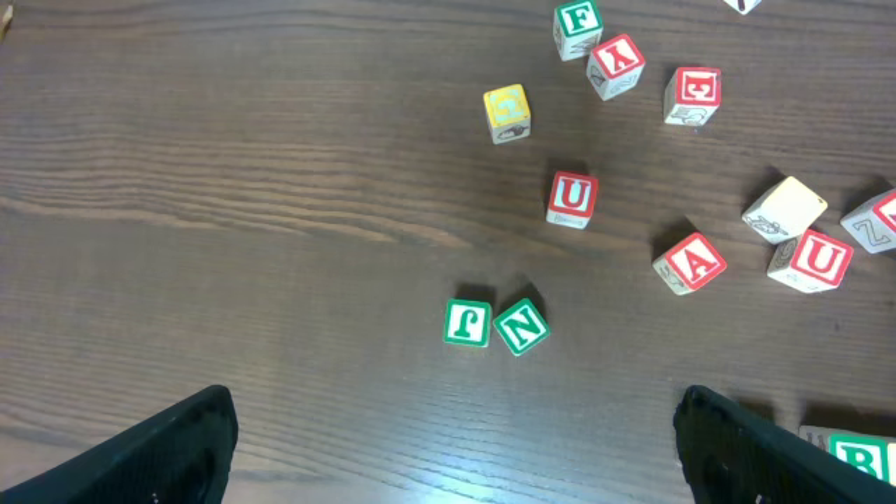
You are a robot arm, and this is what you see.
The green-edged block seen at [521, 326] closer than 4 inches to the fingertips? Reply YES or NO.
NO
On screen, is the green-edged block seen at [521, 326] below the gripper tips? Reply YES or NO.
NO
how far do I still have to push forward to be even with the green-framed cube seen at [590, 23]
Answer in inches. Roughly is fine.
13 inches
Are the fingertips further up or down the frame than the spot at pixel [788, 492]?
up
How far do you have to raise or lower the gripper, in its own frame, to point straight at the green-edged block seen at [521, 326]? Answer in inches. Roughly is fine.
4 inches down
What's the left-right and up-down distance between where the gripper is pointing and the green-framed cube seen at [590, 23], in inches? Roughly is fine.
4 inches to the right; 3 inches up
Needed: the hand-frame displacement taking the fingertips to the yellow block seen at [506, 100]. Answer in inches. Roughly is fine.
2 inches to the right; 1 inch up; 11 inches forward
